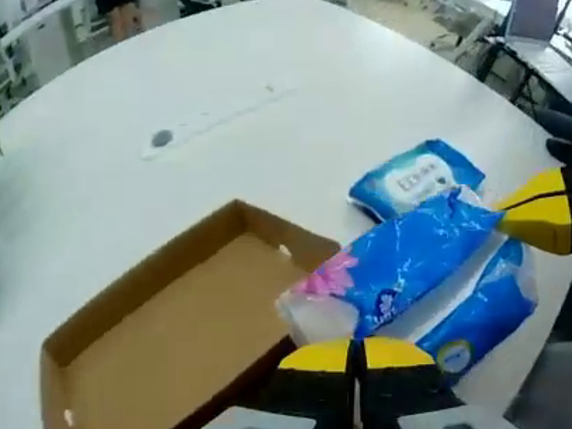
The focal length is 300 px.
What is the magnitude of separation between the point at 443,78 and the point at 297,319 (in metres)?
0.672

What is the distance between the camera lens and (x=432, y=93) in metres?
0.523

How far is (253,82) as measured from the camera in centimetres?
53.4

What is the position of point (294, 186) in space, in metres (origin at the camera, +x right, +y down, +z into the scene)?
(0.011, -0.037, 0.391)

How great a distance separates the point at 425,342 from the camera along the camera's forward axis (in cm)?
10.7

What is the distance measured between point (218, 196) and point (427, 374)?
348mm

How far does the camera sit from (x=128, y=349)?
0.239 metres

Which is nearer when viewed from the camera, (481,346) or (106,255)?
(481,346)

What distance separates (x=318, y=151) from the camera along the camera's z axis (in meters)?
0.426

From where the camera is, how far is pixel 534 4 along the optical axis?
43.7 cm

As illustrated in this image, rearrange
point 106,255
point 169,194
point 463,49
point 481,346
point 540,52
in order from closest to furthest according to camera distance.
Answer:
point 481,346
point 106,255
point 169,194
point 540,52
point 463,49

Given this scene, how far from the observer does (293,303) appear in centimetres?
12.8

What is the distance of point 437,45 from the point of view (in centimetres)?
231.0

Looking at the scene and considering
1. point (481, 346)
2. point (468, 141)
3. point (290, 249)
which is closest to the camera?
point (481, 346)

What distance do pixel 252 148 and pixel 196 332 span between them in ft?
0.916

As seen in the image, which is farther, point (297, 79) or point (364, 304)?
point (297, 79)

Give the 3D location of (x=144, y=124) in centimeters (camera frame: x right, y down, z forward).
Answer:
(-26.4, -15.3, 47.6)

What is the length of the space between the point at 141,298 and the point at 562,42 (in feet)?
7.165

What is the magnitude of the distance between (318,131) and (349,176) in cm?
10.0

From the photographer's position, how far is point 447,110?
0.493 metres

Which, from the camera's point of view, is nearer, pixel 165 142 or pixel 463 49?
pixel 165 142

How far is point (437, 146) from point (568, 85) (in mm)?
549

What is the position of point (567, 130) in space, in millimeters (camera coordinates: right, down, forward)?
(1433, -449, 978)
